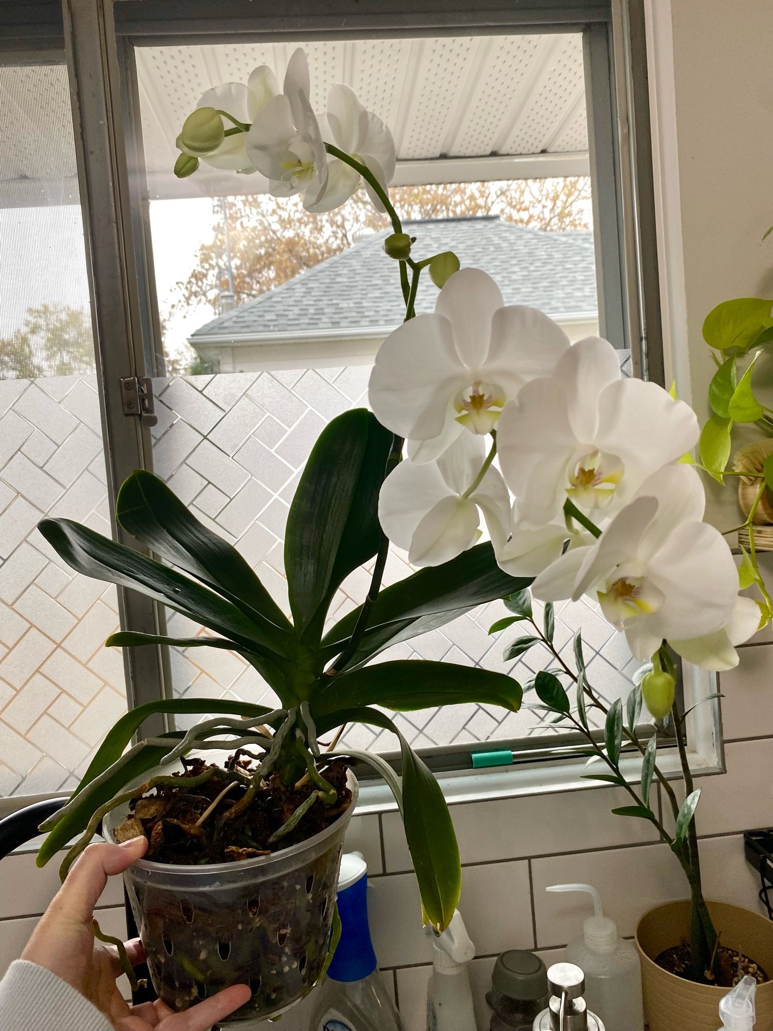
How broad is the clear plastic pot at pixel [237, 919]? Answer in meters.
About 0.153 m
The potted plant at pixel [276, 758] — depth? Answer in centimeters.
About 55.0 cm
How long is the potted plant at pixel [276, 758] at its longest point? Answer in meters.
About 0.591 m
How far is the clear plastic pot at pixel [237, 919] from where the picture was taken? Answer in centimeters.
About 52.0 cm
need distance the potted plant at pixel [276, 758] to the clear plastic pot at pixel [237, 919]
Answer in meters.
About 0.090 m
